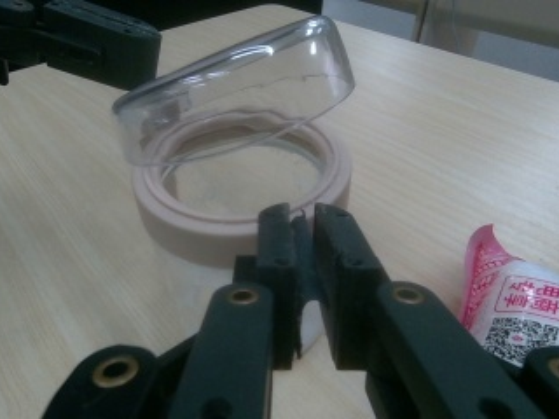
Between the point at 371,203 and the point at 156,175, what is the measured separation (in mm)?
165

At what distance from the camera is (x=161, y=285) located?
0.681ft

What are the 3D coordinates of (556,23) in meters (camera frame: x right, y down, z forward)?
(0.973, -0.655, 1.362)

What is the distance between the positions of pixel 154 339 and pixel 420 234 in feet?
0.54

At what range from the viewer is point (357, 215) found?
0.820 ft

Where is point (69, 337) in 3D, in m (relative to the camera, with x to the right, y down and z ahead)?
(-0.104, 0.064, 0.184)

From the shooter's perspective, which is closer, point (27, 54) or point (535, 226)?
point (27, 54)

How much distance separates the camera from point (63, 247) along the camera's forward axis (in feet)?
0.75

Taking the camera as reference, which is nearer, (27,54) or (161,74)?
(27,54)

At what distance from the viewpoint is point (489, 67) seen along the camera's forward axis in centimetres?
43.0

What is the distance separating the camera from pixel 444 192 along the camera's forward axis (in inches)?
10.53

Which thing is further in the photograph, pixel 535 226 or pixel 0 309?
pixel 535 226

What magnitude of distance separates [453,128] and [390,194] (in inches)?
4.51

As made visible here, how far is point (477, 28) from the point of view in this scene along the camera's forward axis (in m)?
1.53

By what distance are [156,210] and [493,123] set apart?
32.5cm

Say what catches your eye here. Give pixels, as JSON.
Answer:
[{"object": "container", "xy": [245, 88]}, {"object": "pinkish base ring", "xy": [241, 198]}]

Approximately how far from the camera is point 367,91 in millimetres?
384

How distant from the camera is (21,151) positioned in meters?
0.31
